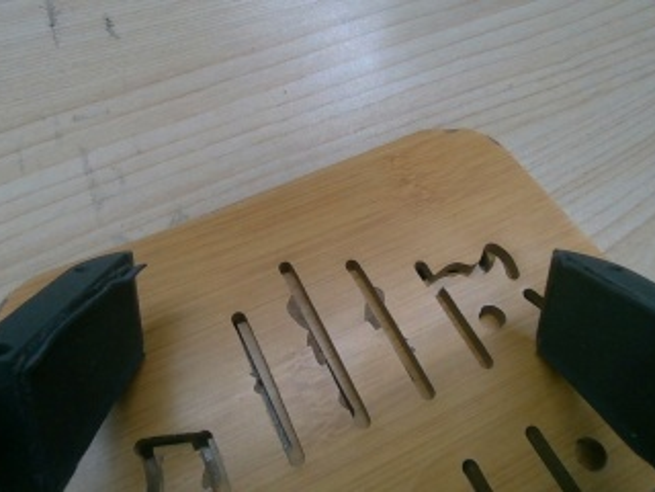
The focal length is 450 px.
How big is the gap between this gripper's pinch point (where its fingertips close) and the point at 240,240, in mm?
25

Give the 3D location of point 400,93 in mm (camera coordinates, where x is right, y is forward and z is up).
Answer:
(25, 156, 53)

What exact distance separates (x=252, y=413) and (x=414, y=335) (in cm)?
4.0

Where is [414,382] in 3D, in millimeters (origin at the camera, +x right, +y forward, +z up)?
(19, 99, -30)

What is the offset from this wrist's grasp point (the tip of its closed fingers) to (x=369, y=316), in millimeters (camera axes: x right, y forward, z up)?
(9, -8, -9)

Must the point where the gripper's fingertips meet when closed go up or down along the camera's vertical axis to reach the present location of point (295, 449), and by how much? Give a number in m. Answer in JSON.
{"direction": "down", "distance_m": 0.034}

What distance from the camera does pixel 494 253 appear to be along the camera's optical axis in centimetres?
11.7

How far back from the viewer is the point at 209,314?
103 millimetres

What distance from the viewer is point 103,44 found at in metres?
0.161

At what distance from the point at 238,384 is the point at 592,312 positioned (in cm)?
6.9

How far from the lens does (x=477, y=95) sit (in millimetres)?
158

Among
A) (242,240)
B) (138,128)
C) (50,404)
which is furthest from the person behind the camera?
(138,128)

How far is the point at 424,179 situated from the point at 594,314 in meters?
0.061

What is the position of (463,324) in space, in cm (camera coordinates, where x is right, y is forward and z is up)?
(3.2, 10.7, -1.8)

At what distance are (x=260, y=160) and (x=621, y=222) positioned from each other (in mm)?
107

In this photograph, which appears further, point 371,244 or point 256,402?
point 371,244

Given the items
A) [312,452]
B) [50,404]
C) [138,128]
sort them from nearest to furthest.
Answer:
1. [50,404]
2. [312,452]
3. [138,128]

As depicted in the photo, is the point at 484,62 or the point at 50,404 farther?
the point at 484,62

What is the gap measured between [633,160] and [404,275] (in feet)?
0.297

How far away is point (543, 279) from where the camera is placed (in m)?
0.113

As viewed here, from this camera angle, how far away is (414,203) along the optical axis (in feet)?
0.403

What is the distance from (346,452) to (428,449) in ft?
0.055

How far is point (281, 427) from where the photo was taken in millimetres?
94

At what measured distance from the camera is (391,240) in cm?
11.7

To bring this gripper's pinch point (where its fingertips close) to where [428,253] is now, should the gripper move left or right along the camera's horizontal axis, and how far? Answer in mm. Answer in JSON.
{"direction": "right", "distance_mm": 25}

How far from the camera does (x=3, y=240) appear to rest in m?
0.117

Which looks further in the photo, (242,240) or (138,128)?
(138,128)
